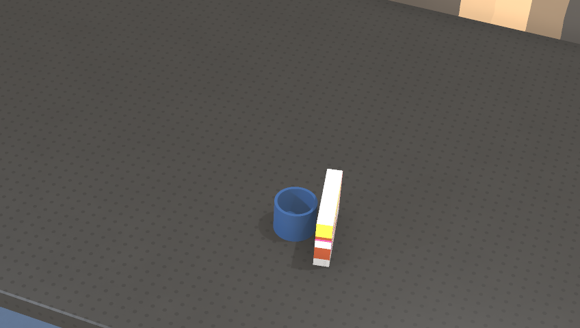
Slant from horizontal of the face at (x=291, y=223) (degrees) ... 90°
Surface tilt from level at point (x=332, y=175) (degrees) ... 0°
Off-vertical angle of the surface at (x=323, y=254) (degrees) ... 0°
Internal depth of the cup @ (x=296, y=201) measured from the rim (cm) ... 3.7 cm
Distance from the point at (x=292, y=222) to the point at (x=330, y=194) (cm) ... 5.8 cm
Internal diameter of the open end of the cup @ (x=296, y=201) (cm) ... 4.5 cm
